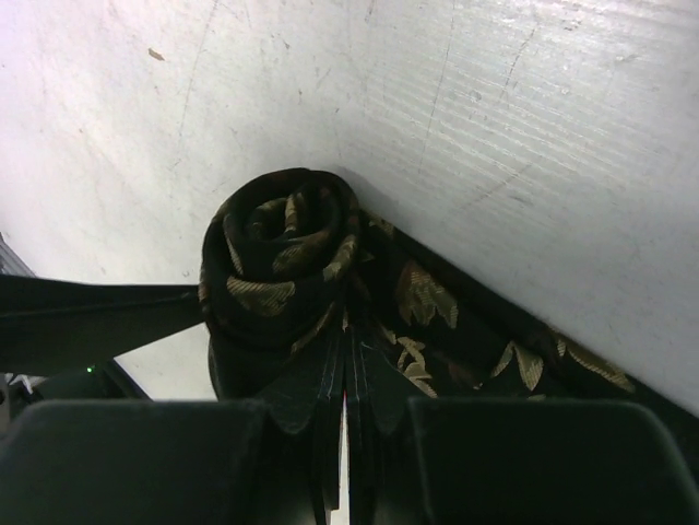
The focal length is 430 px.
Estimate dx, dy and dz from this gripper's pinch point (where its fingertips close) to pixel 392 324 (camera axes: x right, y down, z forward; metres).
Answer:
(0.020, 0.006, 0.017)

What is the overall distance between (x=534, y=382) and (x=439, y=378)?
32 millimetres

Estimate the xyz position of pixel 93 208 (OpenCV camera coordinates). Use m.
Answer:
(-0.200, -0.041, 0.336)

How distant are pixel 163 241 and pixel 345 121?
0.180 metres

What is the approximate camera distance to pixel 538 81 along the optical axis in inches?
4.42

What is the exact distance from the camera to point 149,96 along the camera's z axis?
227 millimetres

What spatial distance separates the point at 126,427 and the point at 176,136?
0.732 ft

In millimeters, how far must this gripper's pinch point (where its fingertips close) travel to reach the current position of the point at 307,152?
68

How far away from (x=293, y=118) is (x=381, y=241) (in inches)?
2.39

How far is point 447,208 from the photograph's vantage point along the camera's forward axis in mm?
144

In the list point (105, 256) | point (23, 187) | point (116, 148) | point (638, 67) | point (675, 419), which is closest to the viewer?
point (638, 67)

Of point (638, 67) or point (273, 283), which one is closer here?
point (638, 67)

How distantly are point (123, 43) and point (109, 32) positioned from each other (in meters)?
0.013

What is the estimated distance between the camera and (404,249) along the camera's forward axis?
0.157 m

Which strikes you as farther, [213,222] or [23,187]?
[23,187]

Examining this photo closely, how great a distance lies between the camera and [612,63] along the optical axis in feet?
0.332

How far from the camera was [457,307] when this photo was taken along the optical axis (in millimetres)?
149

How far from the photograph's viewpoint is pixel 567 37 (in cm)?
10.5

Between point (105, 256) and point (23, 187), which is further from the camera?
point (23, 187)

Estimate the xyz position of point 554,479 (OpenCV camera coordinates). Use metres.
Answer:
(0.014, 0.014, 0.028)

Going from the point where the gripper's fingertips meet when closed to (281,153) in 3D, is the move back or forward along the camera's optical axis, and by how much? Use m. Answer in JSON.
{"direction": "forward", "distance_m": 0.033}

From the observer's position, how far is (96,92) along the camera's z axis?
0.259m

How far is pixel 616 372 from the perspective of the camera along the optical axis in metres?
0.128

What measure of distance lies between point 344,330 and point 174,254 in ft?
0.617

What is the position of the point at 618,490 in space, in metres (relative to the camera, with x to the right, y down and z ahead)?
(0.018, 0.015, 0.028)

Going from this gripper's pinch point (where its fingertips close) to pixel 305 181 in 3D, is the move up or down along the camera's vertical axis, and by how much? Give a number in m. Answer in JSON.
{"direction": "up", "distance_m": 0.048}

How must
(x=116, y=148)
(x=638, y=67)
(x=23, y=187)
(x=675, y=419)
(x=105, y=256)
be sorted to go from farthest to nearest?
(x=23, y=187) > (x=105, y=256) > (x=116, y=148) > (x=675, y=419) > (x=638, y=67)
